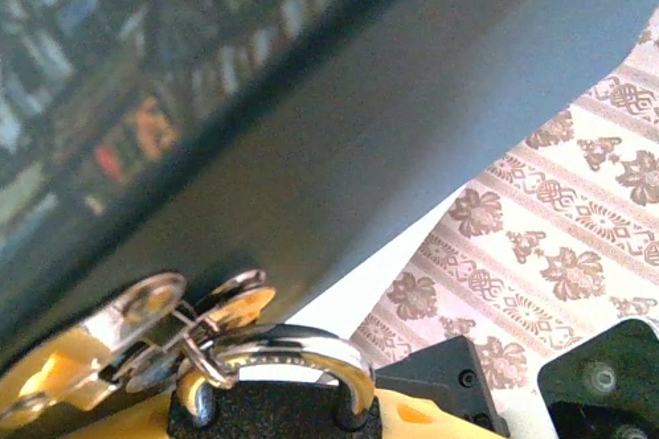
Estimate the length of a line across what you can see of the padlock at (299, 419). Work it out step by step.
Actual size ≈ 3.2 cm
Edges: (170, 419), (380, 419)
Size in pixels = 380 − 170 = 210 px
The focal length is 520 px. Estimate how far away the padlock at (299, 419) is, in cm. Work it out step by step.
Distance from the camera = focal length × actual size / size in pixels = 520 × 3.2 / 210 = 7.9 cm
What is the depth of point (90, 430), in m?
0.078
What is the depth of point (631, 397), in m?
0.140
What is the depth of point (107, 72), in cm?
4.0
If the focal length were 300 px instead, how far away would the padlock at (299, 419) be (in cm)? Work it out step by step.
Distance from the camera = focal length × actual size / size in pixels = 300 × 3.2 / 210 = 4.6 cm
